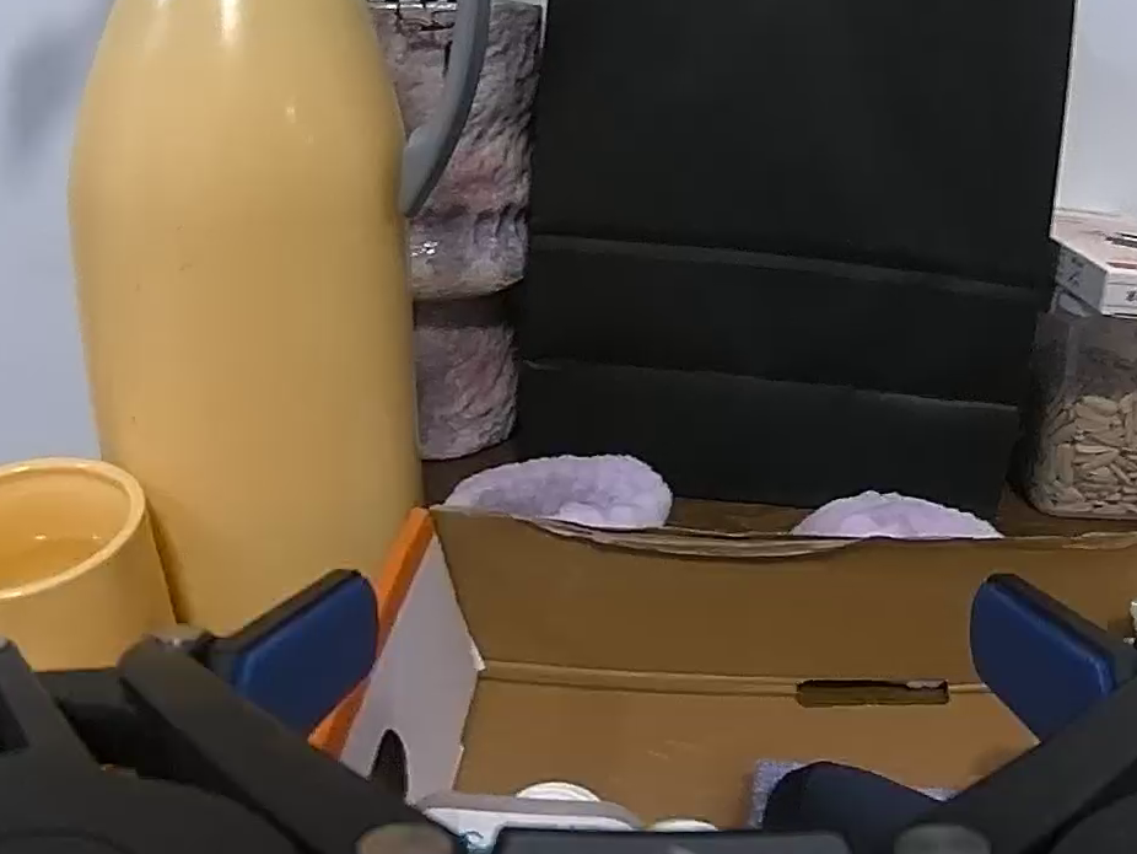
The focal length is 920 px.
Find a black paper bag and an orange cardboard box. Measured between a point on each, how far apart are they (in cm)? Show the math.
Black paper bag: pixel (799, 167), depth ≈ 42.1 cm
Orange cardboard box: pixel (799, 585), depth ≈ 30.5 cm
Offset in the image plane ≈ 16.9 cm
Depth offset = 42.1 − 30.5 = 11.6 cm
Distance = √(offset in the image plane² + depth offset²) = √(16.9² + 11.6²) = 20.5 cm
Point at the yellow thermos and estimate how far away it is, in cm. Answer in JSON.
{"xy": [247, 266], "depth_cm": 28.2}
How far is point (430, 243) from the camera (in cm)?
42.6
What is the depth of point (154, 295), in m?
0.275
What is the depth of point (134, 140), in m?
0.262
